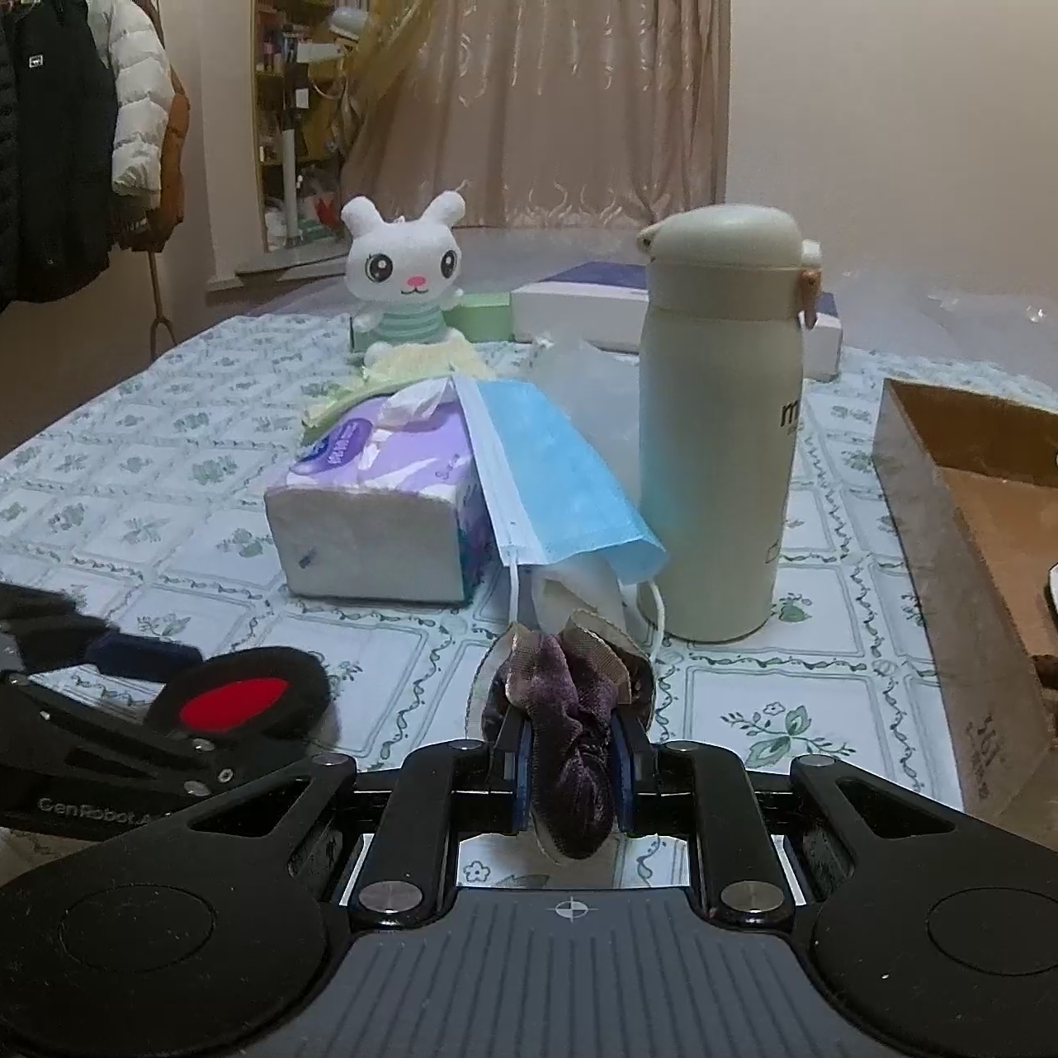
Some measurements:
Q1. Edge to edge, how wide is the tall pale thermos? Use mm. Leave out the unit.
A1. 63

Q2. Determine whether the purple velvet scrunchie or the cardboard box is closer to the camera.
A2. purple velvet scrunchie

